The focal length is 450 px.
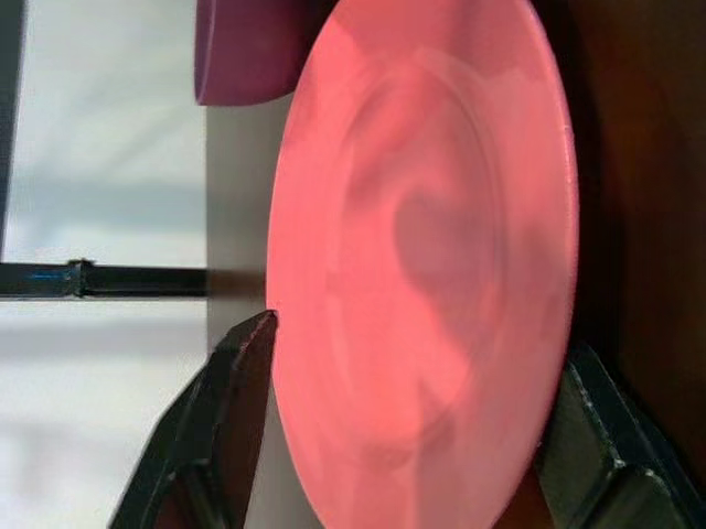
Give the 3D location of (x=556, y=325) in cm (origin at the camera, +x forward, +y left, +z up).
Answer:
(8.1, -3.6, -1.1)

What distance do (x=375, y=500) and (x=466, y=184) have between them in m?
0.110

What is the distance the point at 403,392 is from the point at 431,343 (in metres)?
0.025

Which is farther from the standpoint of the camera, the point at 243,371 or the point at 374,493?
the point at 374,493

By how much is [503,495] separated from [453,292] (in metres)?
0.060

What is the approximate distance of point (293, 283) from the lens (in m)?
0.253

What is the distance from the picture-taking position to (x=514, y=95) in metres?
0.096

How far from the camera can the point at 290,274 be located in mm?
255

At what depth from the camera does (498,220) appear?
114mm

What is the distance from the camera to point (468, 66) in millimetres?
123

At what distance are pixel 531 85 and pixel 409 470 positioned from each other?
0.118 meters

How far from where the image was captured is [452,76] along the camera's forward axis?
0.437 feet

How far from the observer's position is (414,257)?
158 millimetres

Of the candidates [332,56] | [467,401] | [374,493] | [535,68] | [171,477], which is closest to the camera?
[171,477]

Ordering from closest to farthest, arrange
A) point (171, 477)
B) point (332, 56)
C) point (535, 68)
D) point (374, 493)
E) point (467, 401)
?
point (171, 477)
point (535, 68)
point (467, 401)
point (374, 493)
point (332, 56)

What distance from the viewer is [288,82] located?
25.8 cm

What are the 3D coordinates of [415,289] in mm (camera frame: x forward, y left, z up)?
(156, -21, -9)

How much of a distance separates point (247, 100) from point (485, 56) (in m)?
0.189

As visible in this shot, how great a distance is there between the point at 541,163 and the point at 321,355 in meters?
0.159

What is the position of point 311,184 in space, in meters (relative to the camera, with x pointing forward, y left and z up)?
(0.240, 0.024, 0.043)

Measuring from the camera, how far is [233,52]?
0.739 ft

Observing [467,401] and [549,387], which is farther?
[467,401]
